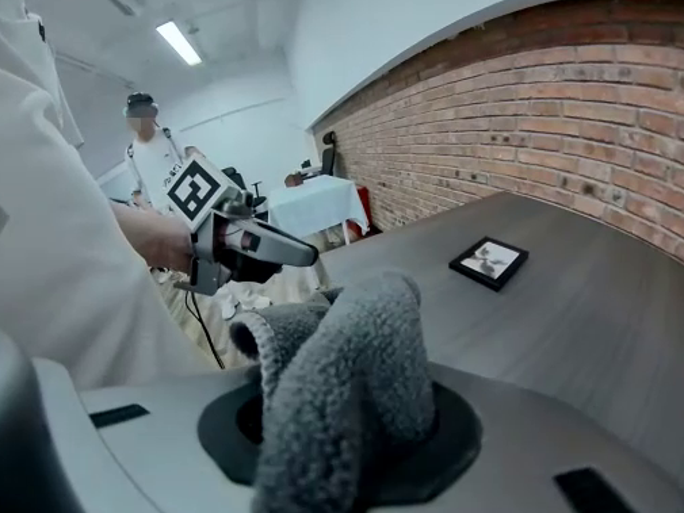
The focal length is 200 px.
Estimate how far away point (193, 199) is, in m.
0.188
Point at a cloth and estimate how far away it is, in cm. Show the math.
Pixel: (325, 202)
Endpoints: (268, 210), (360, 202)
Apparent size = √((360 − 268)² + (210 − 202)²) = 92 px
Real size ≈ 64.8 cm
Distance from the camera = focal length × real size / apparent size = 200 × 64.8 / 92 = 140.9 cm
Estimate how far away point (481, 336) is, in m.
0.264
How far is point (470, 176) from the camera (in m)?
0.882
